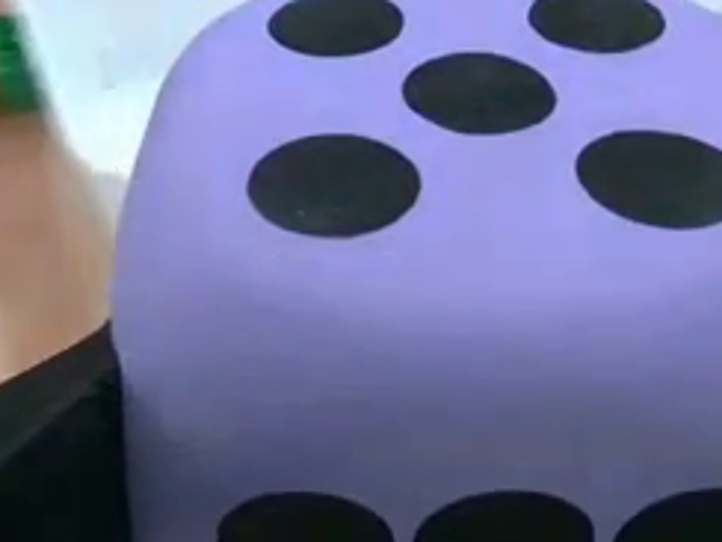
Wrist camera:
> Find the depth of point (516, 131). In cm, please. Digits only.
8.9
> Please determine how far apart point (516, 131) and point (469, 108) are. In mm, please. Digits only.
5
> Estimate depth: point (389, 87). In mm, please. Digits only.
93
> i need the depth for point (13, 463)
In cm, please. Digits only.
7.6
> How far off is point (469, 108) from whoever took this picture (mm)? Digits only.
91
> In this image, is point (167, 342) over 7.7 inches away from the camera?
no
